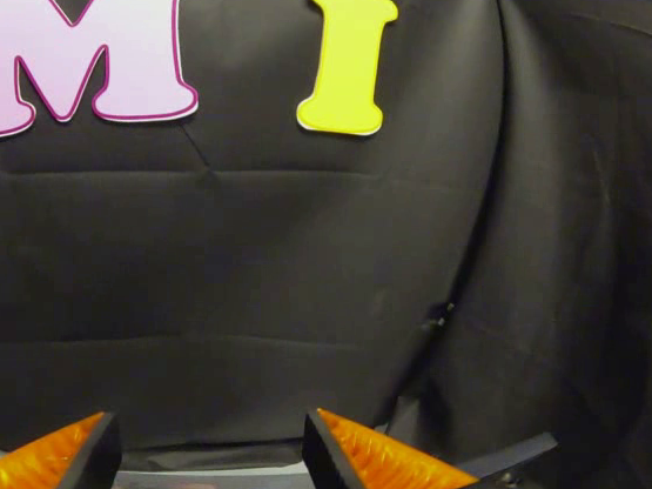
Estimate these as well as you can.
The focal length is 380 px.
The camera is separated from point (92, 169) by 15.2 in.
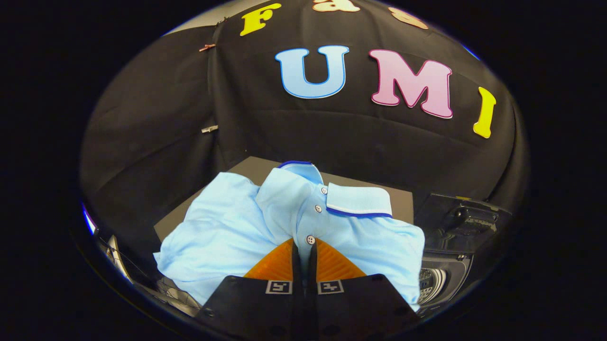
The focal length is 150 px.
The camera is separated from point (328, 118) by 25.7 in.
